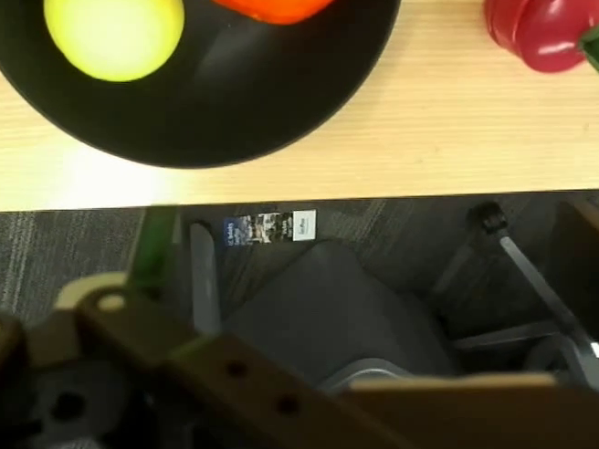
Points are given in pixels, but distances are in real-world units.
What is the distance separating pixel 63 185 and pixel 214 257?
39.87 inches

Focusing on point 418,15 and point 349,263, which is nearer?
point 418,15

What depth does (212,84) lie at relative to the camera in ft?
1.082

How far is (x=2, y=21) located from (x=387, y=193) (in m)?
0.234

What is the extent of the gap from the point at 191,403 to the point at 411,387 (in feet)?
0.105

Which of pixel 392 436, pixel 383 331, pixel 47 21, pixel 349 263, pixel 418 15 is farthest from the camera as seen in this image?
pixel 349 263

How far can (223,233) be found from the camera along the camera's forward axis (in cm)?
147.4

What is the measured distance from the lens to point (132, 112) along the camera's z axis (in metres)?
0.314

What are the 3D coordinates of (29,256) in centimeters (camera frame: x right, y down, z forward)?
(-58.7, 7.1, 143.5)

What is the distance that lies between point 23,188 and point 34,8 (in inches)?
4.98

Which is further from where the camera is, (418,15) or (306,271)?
(306,271)

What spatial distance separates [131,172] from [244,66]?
0.324 ft

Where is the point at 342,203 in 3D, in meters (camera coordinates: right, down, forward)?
(0.092, -0.046, 1.447)

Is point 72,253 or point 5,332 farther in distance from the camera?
point 72,253

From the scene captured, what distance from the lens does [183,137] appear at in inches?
12.34

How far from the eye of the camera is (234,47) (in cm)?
32.7

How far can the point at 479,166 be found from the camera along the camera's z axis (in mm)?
405

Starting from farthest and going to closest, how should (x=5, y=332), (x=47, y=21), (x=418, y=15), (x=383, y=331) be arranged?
(x=383, y=331) > (x=418, y=15) > (x=47, y=21) > (x=5, y=332)

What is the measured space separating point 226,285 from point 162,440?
1.488m

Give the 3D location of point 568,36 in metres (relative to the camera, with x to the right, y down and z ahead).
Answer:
(0.120, -0.084, 0.304)

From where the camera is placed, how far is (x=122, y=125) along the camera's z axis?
305 millimetres

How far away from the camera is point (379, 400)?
0.093m

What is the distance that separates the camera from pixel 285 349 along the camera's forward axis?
142.5 cm
